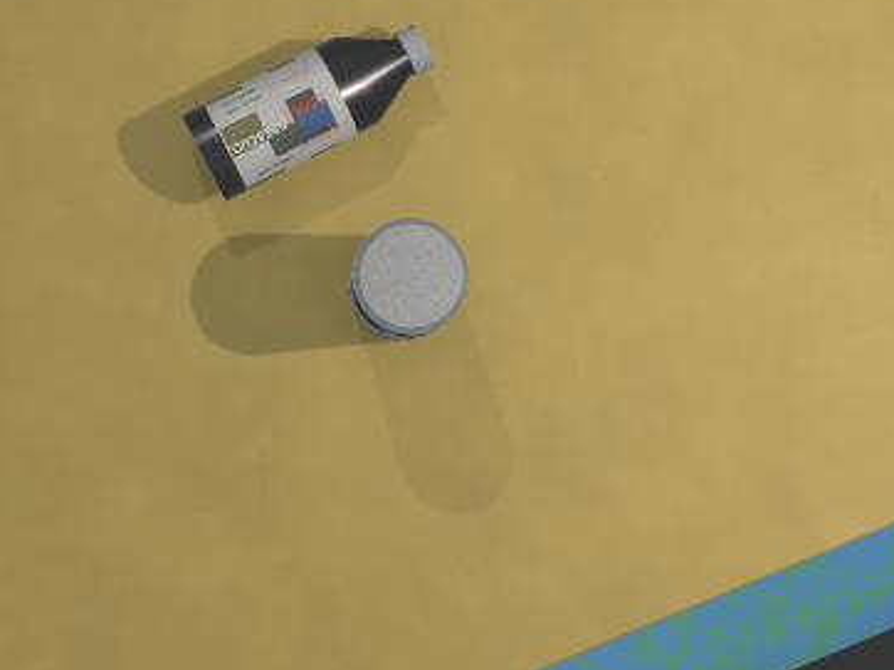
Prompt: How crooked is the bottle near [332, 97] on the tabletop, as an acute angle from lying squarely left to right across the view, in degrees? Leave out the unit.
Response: 28

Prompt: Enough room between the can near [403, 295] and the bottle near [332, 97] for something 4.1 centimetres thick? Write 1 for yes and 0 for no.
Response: 1

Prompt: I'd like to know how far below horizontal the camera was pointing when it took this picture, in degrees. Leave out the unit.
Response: 86

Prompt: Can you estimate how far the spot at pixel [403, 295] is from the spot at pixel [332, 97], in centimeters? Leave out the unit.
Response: 14.3

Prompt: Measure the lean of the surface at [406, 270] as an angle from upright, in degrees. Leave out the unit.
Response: 90

